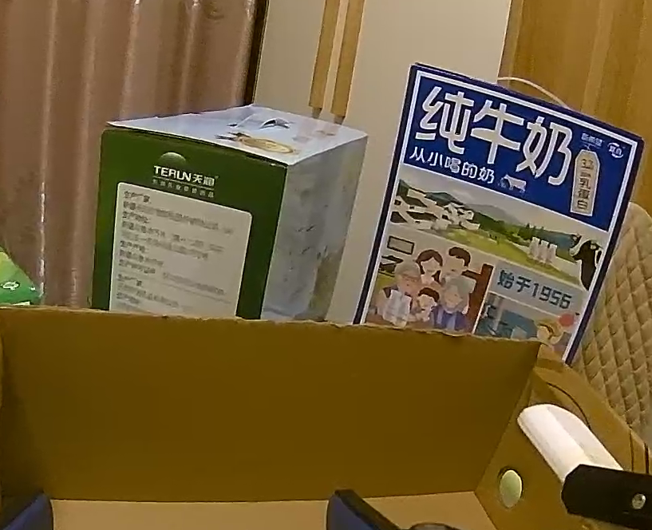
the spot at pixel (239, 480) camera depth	33.4 centimeters.
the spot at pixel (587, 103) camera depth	66.8 centimeters.
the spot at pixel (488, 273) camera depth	55.2 centimeters.
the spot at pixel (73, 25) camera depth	111.0 centimeters.
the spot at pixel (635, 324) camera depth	76.7 centimeters.
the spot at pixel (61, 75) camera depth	112.7 centimeters.
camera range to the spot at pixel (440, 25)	70.7 centimeters.
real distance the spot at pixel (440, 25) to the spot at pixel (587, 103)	20.3 centimeters.
